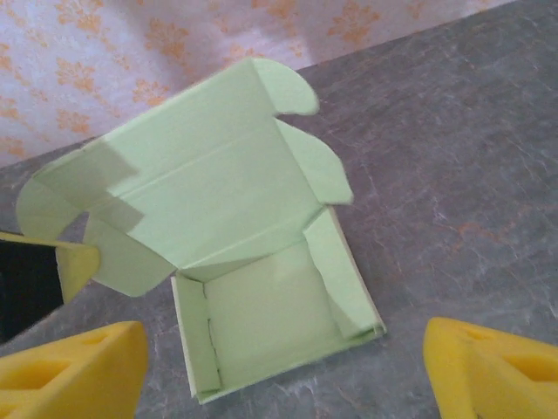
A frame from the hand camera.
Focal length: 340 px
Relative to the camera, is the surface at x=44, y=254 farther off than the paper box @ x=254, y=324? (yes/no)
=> No.
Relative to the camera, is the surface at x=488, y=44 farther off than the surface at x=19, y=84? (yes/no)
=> No.
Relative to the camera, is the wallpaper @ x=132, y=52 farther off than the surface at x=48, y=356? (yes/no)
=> Yes.
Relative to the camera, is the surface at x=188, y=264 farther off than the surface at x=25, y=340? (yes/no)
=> No.
